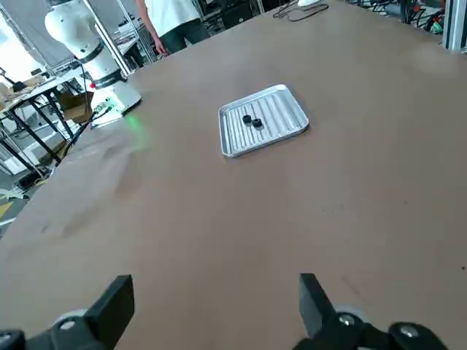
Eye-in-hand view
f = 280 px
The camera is 13.2 inches above the table.
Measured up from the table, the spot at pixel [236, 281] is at 0.0 inches.
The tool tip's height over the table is 8.2 inches.
